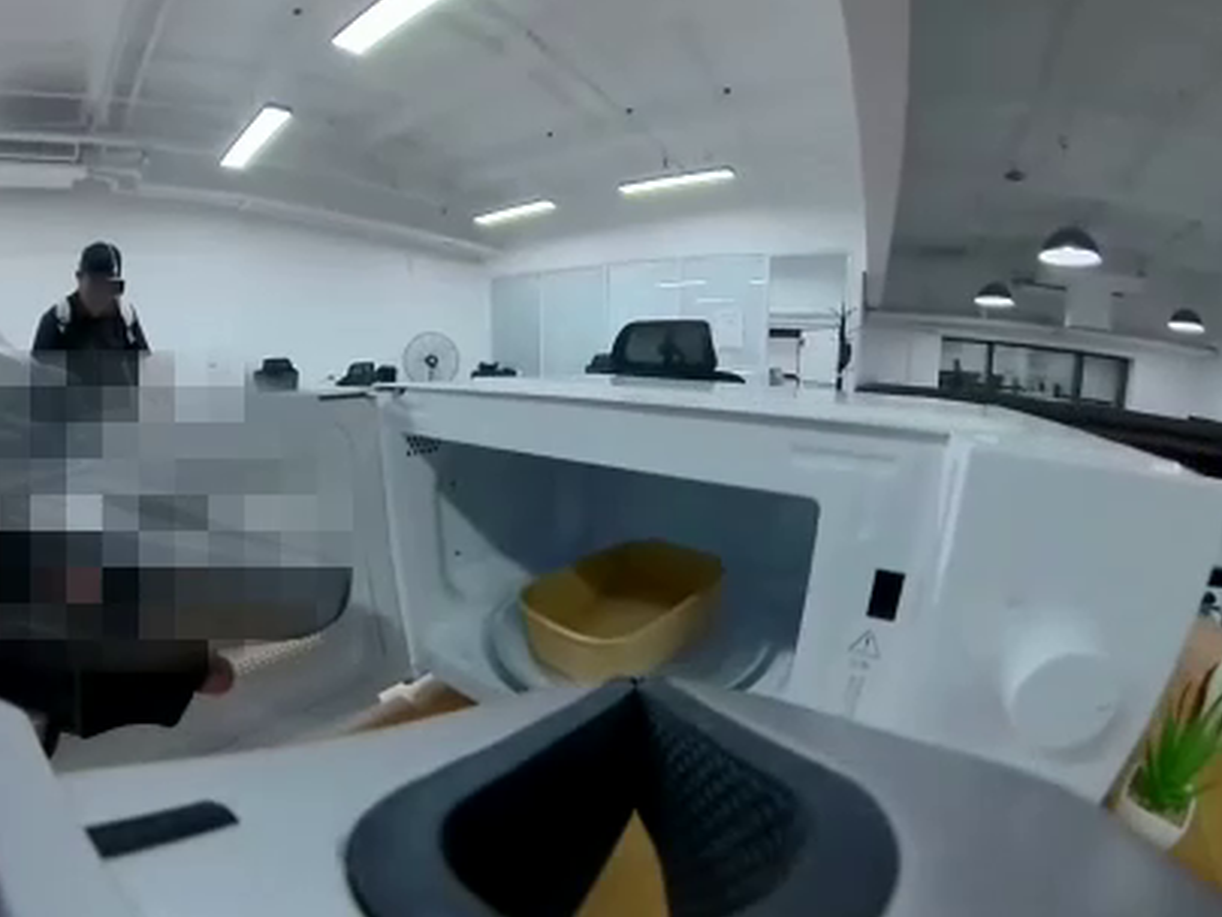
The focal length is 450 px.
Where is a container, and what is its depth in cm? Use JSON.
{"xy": [617, 604], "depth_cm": 41.1}
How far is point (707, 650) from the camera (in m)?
0.342
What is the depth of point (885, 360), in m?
6.465
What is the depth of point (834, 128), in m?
3.793
